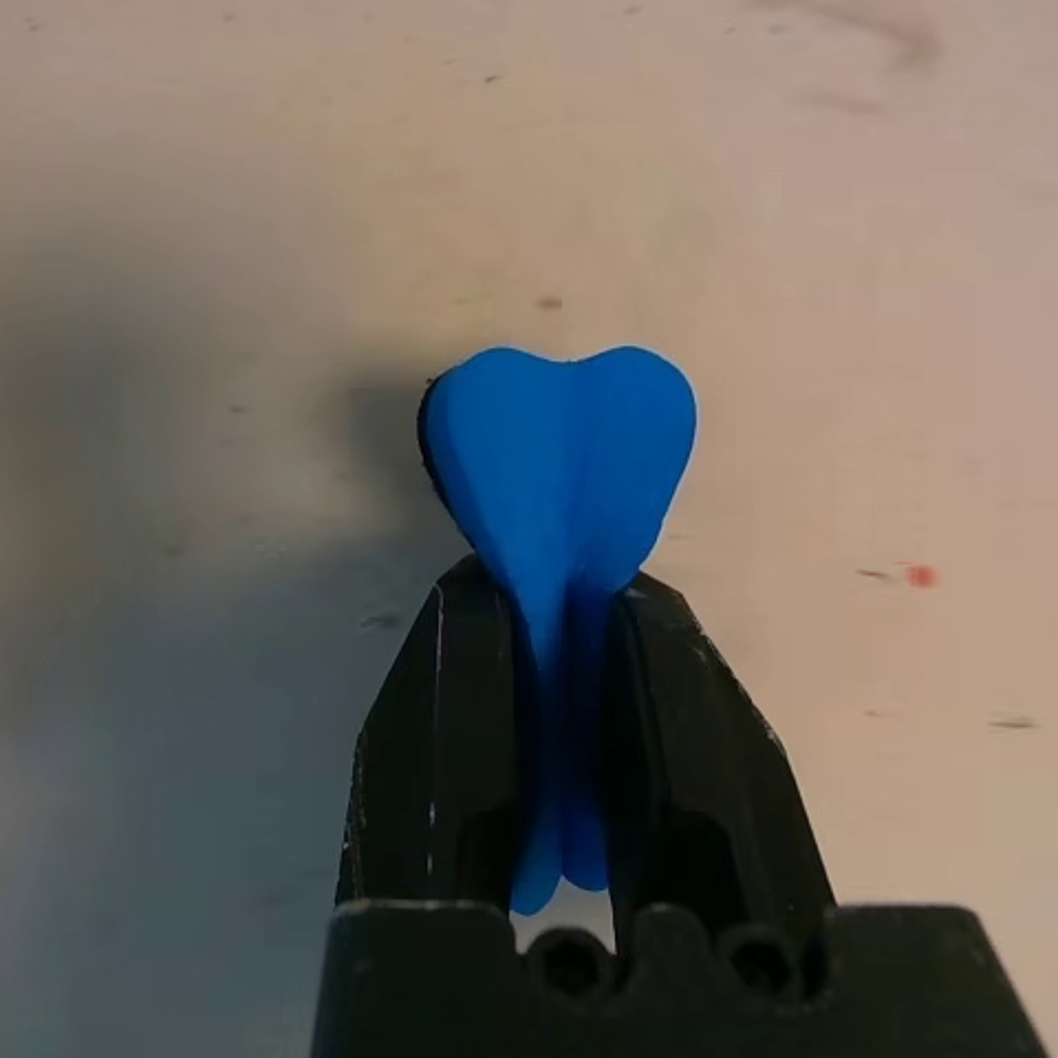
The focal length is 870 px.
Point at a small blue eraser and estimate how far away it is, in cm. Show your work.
Pixel: (569, 472)
Edge pixels: (558, 363), (567, 879)
Size in pixels = √((567 - 558)² + (879 - 363)²) = 516 px
Actual size ≈ 6.6 cm
Distance = focal length · actual size / size in pixels = 870 · 6.6 / 516 = 11.1 cm
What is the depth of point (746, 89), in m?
0.148
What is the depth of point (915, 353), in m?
0.142
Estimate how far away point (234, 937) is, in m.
0.144
